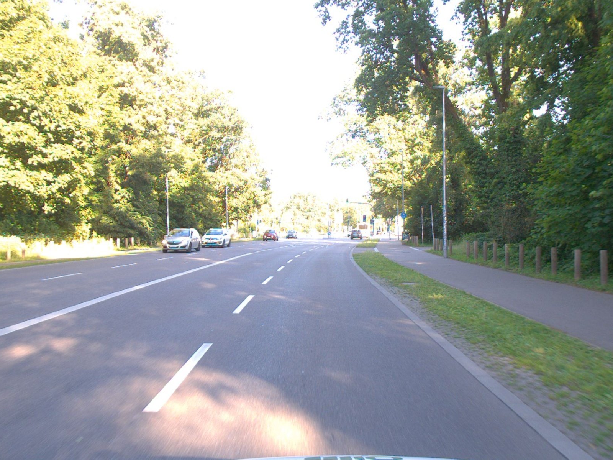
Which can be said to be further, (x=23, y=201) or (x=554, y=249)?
(x=23, y=201)

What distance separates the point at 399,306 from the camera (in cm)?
1238

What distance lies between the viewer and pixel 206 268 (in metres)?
23.6

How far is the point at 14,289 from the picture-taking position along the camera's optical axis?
1476 centimetres

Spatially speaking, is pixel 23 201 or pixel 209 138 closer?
pixel 23 201

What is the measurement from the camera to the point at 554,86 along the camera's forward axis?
21.5 meters

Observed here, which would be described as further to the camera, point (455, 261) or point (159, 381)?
point (455, 261)

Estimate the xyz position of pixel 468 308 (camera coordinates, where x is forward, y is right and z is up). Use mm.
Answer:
(11494, 3025, -1385)

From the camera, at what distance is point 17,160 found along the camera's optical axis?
2858 cm

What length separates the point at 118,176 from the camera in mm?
52814

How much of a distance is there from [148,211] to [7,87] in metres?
28.5

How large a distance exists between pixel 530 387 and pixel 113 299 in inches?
367

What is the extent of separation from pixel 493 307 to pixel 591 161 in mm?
7437

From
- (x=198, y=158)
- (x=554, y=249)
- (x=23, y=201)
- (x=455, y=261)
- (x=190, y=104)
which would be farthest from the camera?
(x=198, y=158)

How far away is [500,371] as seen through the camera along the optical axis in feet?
21.9

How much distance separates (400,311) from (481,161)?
24308 millimetres

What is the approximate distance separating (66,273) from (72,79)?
42.8 feet

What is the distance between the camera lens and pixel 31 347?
7.81 metres

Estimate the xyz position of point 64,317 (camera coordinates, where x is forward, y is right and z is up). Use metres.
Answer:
(10.38, -4.02, -1.38)

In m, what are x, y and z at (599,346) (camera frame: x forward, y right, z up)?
(7.78, 3.72, -1.41)

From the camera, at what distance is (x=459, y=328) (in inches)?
379

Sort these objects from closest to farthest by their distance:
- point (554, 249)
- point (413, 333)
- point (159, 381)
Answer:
point (159, 381) → point (413, 333) → point (554, 249)

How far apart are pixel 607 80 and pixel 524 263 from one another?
8.64 meters
